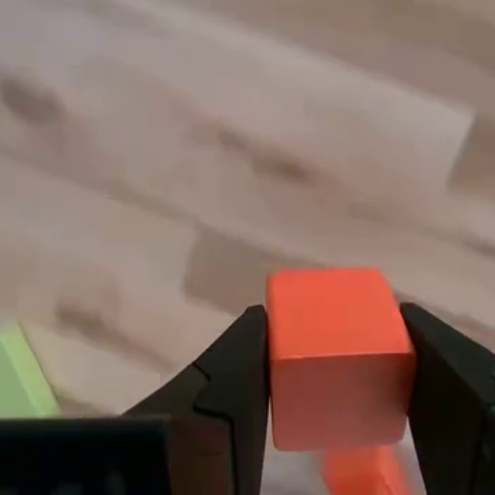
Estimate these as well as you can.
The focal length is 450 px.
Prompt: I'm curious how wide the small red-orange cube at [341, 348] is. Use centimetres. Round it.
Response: 3 cm

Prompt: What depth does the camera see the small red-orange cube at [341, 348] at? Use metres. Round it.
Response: 0.09 m

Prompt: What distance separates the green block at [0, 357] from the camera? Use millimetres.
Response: 245 mm

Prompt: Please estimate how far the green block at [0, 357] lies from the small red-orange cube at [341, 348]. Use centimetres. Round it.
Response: 24 cm

